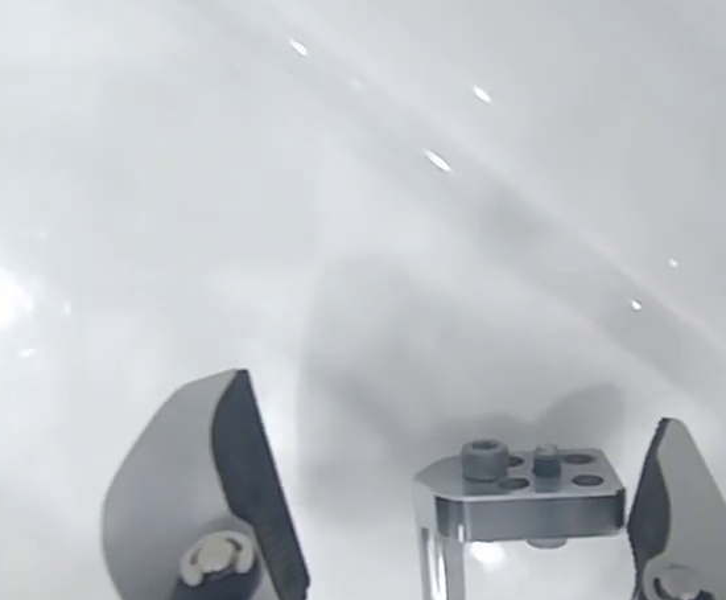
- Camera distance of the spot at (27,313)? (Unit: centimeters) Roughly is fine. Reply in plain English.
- The spot at (27,313) appears at a camera distance of 14 cm.
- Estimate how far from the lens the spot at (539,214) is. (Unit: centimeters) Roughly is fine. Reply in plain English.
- Judging by eye, the spot at (539,214) is 13 cm from the camera.
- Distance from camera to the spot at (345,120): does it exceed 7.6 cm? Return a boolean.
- true
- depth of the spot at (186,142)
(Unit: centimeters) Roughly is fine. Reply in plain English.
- Judging by eye, the spot at (186,142) is 14 cm from the camera.
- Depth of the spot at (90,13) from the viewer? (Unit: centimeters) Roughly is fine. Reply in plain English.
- The spot at (90,13) has a depth from the camera of 13 cm.
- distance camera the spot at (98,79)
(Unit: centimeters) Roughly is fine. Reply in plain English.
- The spot at (98,79) is at a depth of 14 cm.
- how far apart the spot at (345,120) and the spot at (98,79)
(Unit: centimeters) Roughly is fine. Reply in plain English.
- The vector from the spot at (345,120) to the spot at (98,79) has a length of 5 cm.
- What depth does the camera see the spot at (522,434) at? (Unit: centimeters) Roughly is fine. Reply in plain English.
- The distance from the camera to the spot at (522,434) comes out to 14 cm.
